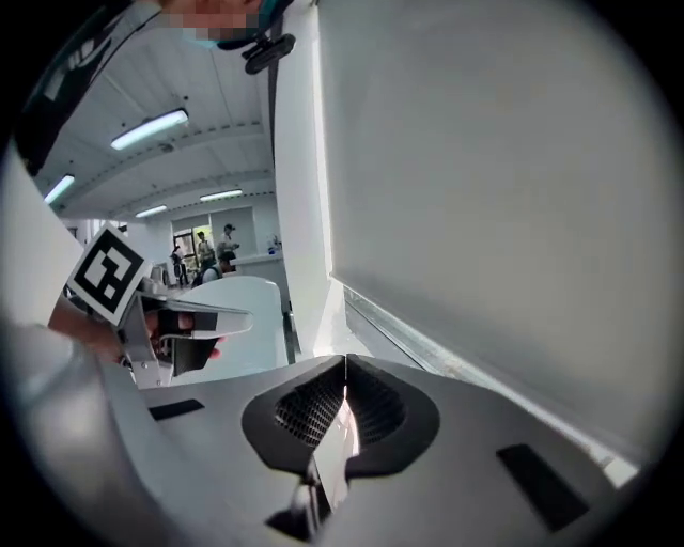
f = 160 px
Q: distance camera point column 242, row 137
Report lengths in centimeters.
A: 205.4 centimetres, roughly.
Q: How far is point column 418, row 355 located from point column 315, row 280 (centimeters)?
A: Somewhere around 44.2 centimetres.
Q: what is the distance from camera to point column 277, row 278 minus the distance to point column 418, row 355
Report lengths in centimeters.
A: by 117.0 centimetres
Q: Which has the larger depth value, point column 370, row 416 or point column 315, row 280?
A: Point column 315, row 280, I'd say.
